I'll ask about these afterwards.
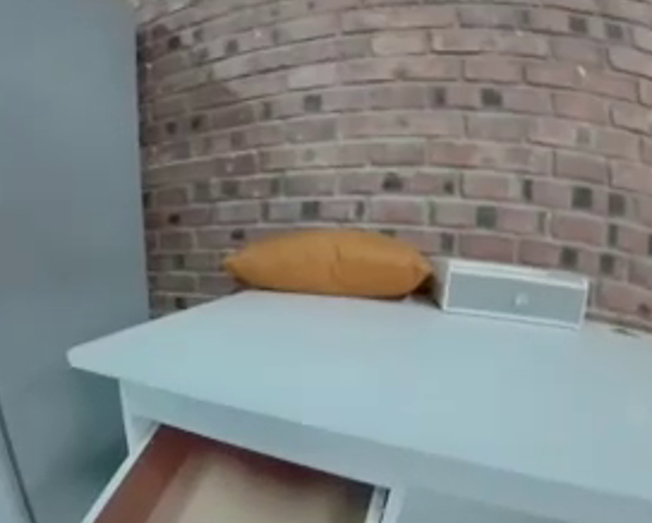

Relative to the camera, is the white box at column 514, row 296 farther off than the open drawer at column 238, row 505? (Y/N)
Y
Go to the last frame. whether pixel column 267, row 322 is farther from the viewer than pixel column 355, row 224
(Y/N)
N
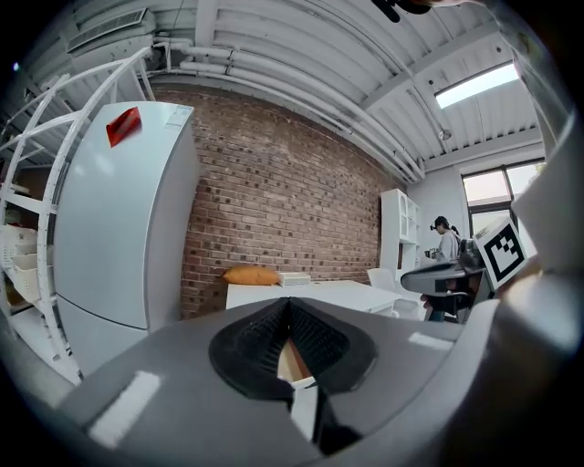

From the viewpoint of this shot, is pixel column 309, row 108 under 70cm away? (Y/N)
N
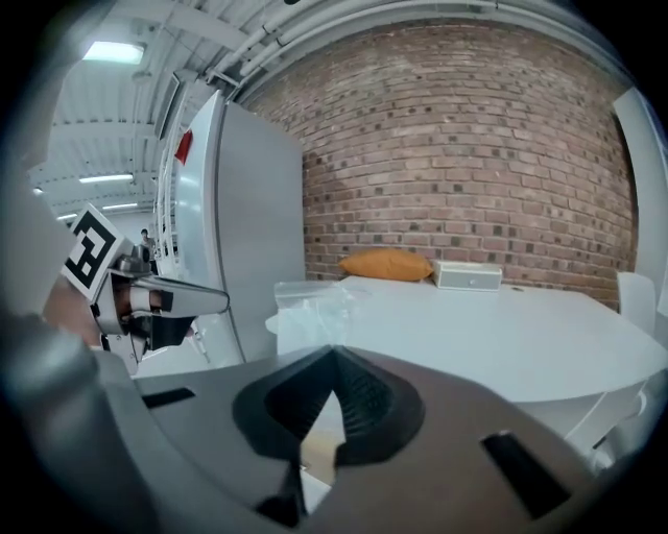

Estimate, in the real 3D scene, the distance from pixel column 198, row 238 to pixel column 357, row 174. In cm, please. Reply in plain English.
Pixel column 198, row 238 and pixel column 357, row 174 sit about 78.1cm from each other.
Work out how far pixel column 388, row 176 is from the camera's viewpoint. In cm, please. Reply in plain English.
Pixel column 388, row 176 sits 69.5cm from the camera.
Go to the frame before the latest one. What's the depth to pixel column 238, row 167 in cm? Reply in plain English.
The image puts pixel column 238, row 167 at a depth of 105.4cm.
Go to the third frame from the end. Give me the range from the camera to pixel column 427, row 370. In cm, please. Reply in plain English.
The distance from the camera to pixel column 427, row 370 is 36.6cm.
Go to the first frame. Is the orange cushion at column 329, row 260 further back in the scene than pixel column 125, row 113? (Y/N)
N
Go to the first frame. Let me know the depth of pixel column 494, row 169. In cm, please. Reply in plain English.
The range from the camera to pixel column 494, row 169 is 80.0cm.
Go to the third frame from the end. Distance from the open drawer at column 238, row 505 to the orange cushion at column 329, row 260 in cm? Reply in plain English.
The Euclidean distance from the orange cushion at column 329, row 260 to the open drawer at column 238, row 505 measures 45.0cm.
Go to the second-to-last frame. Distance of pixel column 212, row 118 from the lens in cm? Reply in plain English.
The distance between the lens and pixel column 212, row 118 is 95.7cm.
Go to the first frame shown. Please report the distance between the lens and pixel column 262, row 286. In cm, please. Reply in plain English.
In camera coordinates, pixel column 262, row 286 has a depth of 75.1cm.
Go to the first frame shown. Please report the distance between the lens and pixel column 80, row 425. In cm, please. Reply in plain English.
From the lens, pixel column 80, row 425 is about 62.9cm away.
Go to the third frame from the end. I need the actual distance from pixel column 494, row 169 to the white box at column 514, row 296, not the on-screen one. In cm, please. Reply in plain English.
Straight-line distance, pixel column 494, row 169 to the white box at column 514, row 296: 29.1cm.
